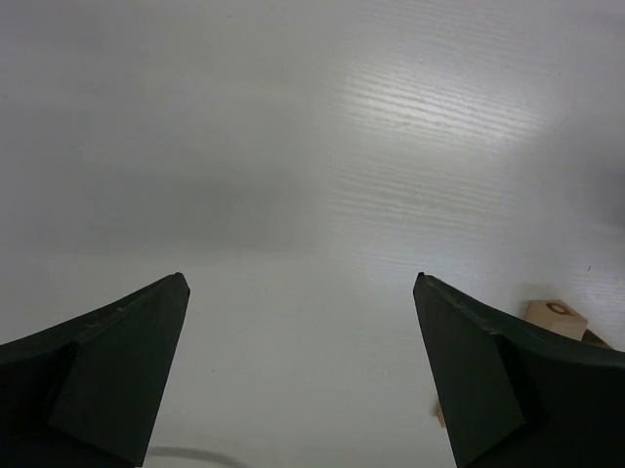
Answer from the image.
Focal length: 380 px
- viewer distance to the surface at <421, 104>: 25 cm
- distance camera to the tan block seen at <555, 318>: 29 cm
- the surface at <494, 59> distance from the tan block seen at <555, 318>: 19 cm
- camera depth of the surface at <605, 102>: 26 cm
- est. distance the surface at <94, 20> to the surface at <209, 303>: 19 cm
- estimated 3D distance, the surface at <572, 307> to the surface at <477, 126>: 18 cm
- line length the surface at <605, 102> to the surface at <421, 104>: 13 cm
